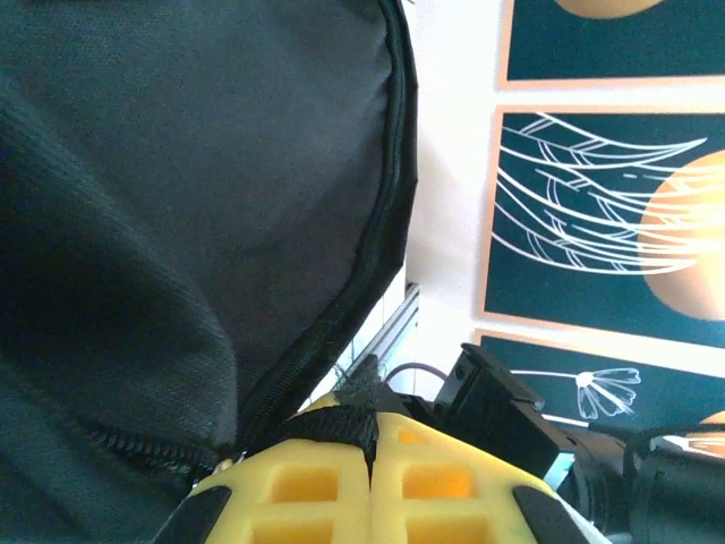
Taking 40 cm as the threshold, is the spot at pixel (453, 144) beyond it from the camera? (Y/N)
Y
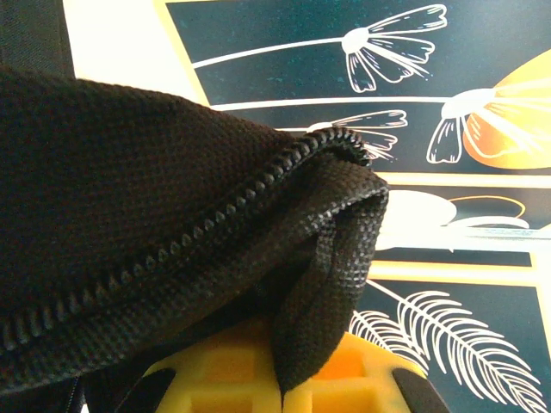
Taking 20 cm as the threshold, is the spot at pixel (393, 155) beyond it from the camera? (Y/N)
Y
